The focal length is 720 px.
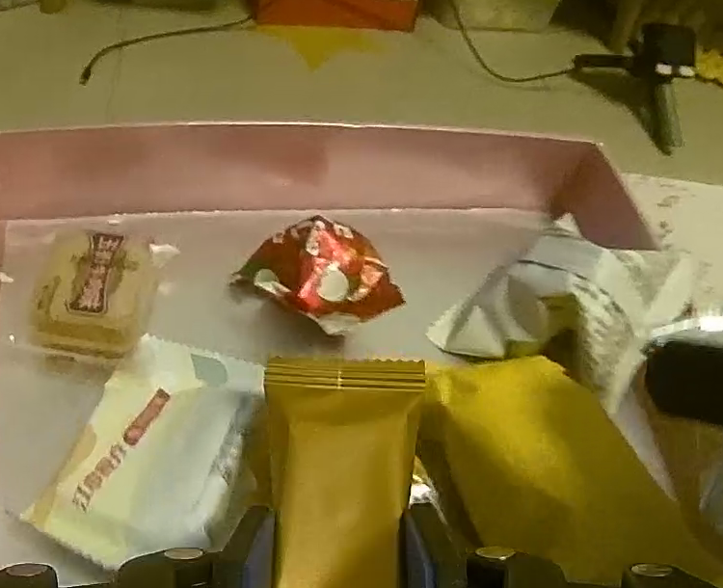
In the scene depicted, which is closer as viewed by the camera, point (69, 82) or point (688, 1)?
point (69, 82)

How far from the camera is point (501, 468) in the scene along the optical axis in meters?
0.197

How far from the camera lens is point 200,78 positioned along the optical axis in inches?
34.31

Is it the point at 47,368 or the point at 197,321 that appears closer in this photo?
the point at 47,368

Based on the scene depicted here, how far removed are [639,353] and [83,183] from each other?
216mm

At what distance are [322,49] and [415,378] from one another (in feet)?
2.857

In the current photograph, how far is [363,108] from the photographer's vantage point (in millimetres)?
899

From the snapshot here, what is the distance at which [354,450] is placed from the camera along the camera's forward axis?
0.153 m

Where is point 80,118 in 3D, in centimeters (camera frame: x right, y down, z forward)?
(-32.8, -21.1, 78.7)

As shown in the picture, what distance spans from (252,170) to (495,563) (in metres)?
0.208

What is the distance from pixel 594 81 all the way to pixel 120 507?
1.054 meters

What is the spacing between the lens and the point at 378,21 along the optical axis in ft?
3.283

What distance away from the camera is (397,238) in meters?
0.303

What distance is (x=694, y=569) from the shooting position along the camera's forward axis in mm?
177

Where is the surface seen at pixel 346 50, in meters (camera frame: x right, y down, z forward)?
(-0.020, -0.341, 0.969)

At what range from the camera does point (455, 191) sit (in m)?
0.314

